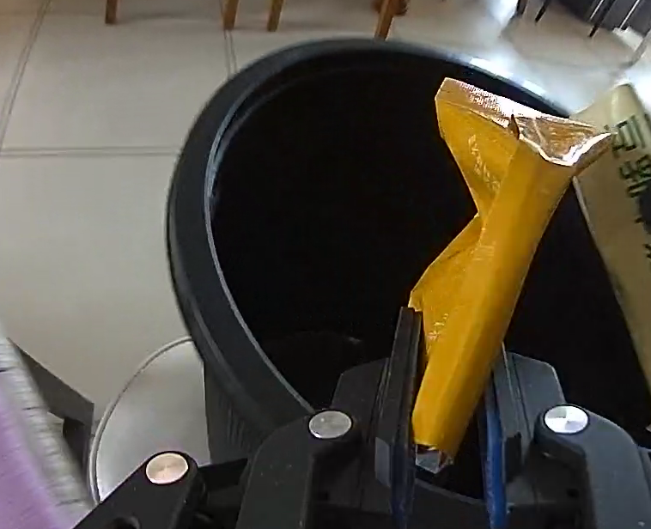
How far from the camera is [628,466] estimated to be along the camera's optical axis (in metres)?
0.062

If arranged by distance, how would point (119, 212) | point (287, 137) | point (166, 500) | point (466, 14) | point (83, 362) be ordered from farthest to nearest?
point (466, 14)
point (119, 212)
point (83, 362)
point (287, 137)
point (166, 500)

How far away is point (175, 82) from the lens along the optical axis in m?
1.322

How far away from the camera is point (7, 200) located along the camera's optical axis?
3.200 feet

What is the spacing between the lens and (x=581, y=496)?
0.061 meters

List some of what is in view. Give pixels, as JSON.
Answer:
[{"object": "yellow wrapper", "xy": [484, 256]}]

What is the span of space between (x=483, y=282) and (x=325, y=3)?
6.490 feet

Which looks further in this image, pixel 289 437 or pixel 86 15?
pixel 86 15

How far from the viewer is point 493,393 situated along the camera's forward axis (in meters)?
0.086

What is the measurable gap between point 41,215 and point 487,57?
1721mm

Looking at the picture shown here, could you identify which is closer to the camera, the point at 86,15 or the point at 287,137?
the point at 287,137

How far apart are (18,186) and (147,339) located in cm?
45.6

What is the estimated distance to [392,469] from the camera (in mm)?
75

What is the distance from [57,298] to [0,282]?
128mm

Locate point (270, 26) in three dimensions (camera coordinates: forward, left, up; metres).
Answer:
(1.588, 0.205, 0.752)

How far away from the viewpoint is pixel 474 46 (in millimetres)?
1975

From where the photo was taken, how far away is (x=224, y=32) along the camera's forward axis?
151.8 centimetres

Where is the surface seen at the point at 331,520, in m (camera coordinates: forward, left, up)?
(0.071, 0.001, -0.037)
